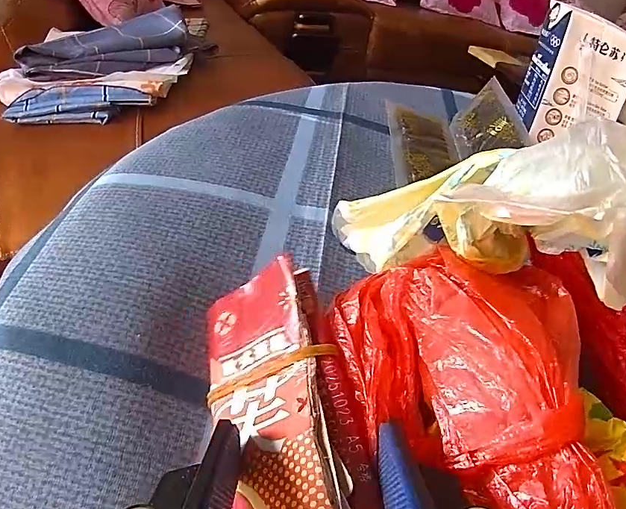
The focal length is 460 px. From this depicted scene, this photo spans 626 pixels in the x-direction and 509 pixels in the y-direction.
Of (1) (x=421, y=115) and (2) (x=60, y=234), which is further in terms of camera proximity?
(1) (x=421, y=115)

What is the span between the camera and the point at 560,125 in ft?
0.785

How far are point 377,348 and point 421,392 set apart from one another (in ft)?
0.057

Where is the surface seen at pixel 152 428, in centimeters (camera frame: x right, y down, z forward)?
(-5.1, 5.4, 13.2)

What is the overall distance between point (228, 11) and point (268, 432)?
1.649m

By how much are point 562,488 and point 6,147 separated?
33.60 inches

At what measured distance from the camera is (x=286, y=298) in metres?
0.143

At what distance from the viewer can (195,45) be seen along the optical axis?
88.5cm

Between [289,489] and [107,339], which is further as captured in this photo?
[107,339]

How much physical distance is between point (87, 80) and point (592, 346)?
83.7cm

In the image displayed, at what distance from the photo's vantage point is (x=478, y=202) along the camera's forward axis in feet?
0.420

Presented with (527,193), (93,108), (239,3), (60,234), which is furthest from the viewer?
(239,3)

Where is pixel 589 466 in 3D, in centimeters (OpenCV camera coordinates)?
(6.9, 4.9, 8.9)

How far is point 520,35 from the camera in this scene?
198.4cm

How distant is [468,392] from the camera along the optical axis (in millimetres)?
110

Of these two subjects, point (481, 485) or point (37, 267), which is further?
point (37, 267)

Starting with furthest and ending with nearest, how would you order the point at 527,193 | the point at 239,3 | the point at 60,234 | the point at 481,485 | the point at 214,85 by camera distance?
the point at 239,3 → the point at 214,85 → the point at 60,234 → the point at 527,193 → the point at 481,485

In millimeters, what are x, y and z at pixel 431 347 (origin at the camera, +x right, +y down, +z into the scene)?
(33, 25, 122)

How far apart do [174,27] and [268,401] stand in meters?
0.932

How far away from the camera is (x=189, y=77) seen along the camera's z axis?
835 mm

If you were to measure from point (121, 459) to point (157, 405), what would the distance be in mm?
22

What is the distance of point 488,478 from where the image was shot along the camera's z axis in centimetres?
9.7

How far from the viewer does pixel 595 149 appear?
0.336 feet
